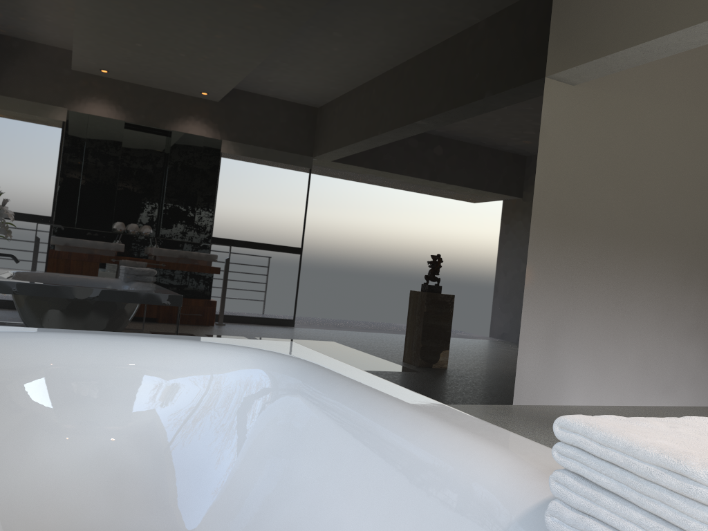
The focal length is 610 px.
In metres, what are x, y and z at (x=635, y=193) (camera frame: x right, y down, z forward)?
(2.17, -0.51, 4.74)

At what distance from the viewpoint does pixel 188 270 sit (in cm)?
329

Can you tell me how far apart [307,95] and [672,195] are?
3.17 metres

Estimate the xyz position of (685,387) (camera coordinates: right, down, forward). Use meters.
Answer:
(2.72, 1.05, 5.04)

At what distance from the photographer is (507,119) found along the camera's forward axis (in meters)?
4.19

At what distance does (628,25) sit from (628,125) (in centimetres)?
115

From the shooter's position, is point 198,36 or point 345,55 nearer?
point 198,36

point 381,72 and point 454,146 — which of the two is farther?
point 454,146

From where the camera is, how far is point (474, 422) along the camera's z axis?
1.24m

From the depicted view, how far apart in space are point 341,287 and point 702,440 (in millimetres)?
3025

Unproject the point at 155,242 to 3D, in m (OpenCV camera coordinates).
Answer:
(-1.04, -0.09, 3.21)

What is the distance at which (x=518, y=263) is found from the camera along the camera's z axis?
4256 millimetres

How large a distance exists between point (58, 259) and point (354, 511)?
2.36 m

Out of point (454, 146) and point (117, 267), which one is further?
point (454, 146)

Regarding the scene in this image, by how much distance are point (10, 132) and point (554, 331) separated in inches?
142

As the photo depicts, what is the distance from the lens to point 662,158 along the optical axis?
15.9 ft

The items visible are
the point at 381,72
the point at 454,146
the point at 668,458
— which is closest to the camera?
the point at 668,458

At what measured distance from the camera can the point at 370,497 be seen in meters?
1.21

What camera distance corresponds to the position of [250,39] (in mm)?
3407

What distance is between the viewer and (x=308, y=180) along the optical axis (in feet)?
11.7

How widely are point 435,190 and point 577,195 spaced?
123 cm

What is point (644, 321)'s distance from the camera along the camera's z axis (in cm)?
481

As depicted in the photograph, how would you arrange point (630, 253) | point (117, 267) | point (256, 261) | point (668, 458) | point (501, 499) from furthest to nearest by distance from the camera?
point (630, 253) > point (256, 261) > point (117, 267) > point (501, 499) > point (668, 458)
